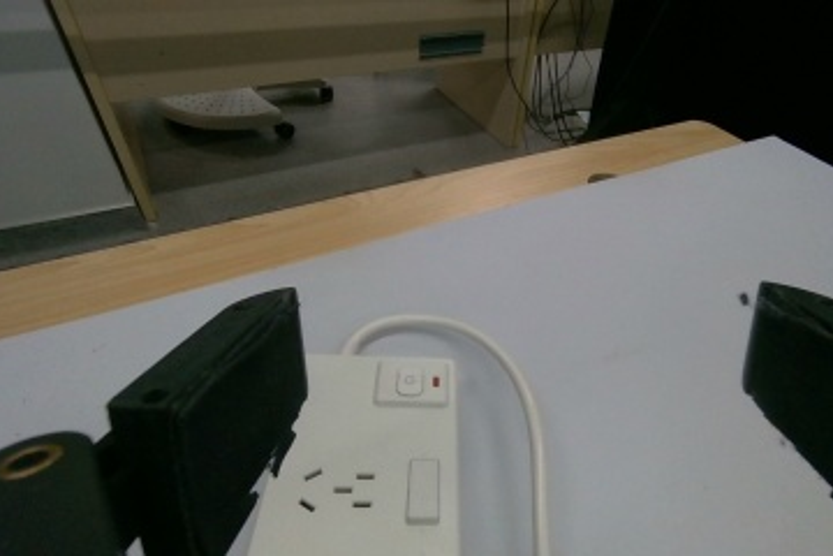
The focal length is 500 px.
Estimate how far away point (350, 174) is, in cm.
158.5
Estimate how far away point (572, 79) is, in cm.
176.6
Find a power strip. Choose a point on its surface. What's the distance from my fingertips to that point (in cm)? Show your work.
Where the fingertips would meet: at (515, 311), depth ≈ 11.4 cm
Power strip: at (362, 494), depth ≈ 22.1 cm
Ahead = object depth - fingertip depth = 22.1 - 11.4 = 10.7 cm
Right of the fingertips ≈ -5.8 cm
Down from the fingertips ≈ 8.8 cm
Straight-line distance = √(ahead² + right² + down²) = √(10.7² + (-5.8)² + 8.8²) = 15.0 cm
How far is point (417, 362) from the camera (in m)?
0.278
